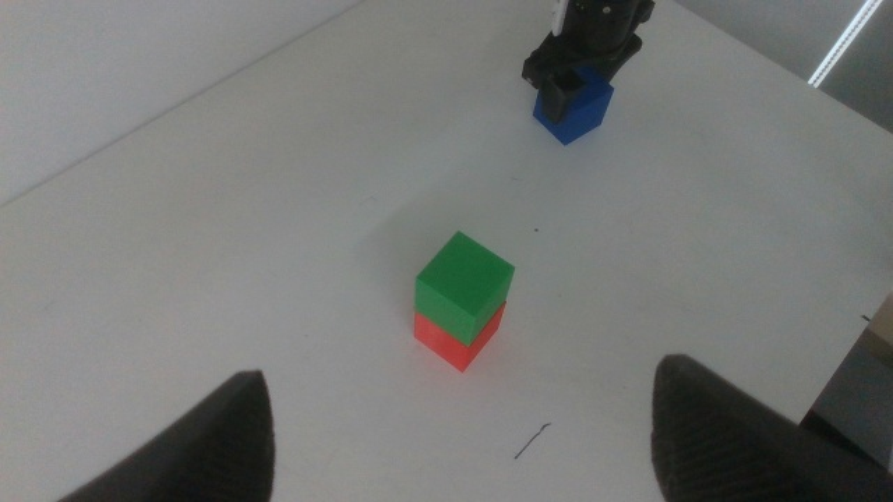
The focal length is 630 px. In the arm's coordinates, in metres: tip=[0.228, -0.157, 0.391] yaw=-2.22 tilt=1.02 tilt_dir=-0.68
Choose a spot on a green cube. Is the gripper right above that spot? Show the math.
Green cube: at (463, 280)
Where the gripper would land: below the image
Gap right in the image ≈ 0.015 m
Gap up in the image ≈ 0.191 m
Image right, in the arm's axes = (cos(yaw), sin(yaw)) = (cos(-2.22), sin(-2.22)) = (-0.605, -0.797)
Image up, in the arm's axes = (-sin(yaw), cos(yaw)) = (0.797, -0.605)
Move = gap right × image right + gap up × image up = 0.015 × (-0.605, -0.797) + 0.191 × (0.797, -0.605) = (0.143, -0.128) m
Goal = tip + move = (0.228, -0.157) + (0.143, -0.128) = (0.371, -0.285) m
Length of the move = √(0.143² + (-0.128)²) = 0.192 m
Lined up (within 0.02 m)? 0.192 ≥ 0.02, so no
